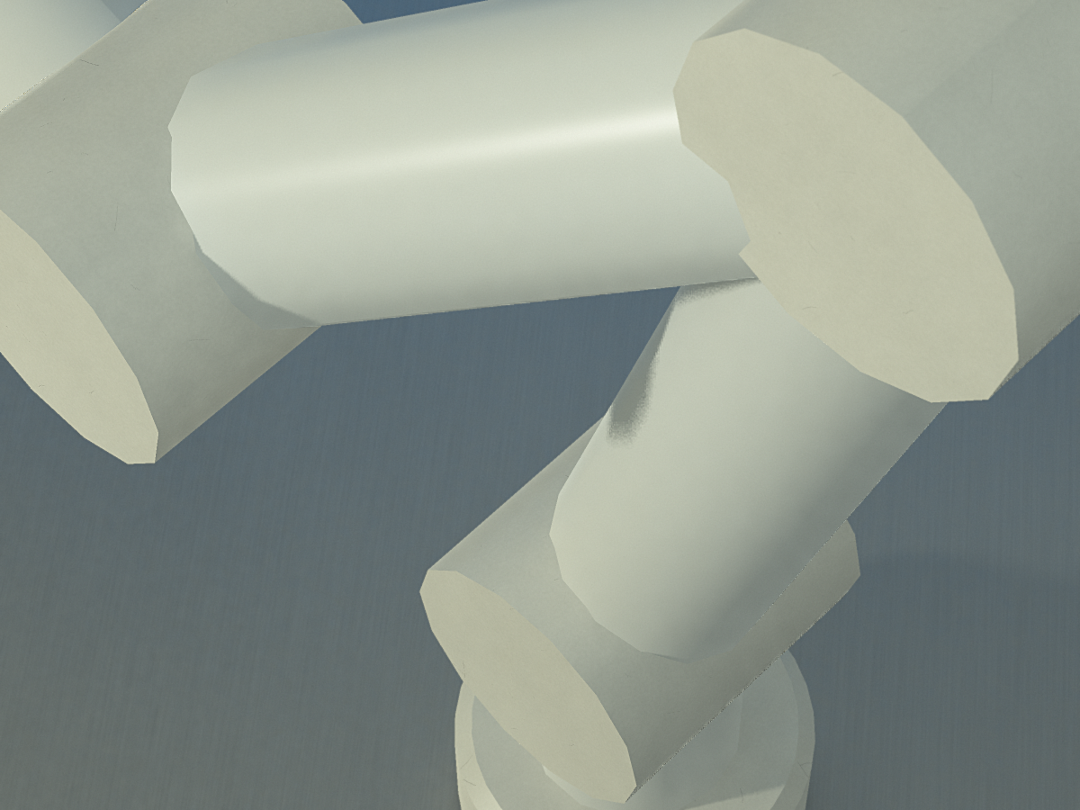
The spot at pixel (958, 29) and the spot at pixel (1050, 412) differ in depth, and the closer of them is the spot at pixel (958, 29).
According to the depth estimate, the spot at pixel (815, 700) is 76.9 centimetres from the camera.
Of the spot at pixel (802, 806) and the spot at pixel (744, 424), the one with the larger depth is the spot at pixel (802, 806).
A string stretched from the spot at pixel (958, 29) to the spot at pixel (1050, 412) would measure 40.9 centimetres.
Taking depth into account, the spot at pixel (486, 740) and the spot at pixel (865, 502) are 13.0 centimetres apart.
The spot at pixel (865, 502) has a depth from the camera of 79.8 centimetres.
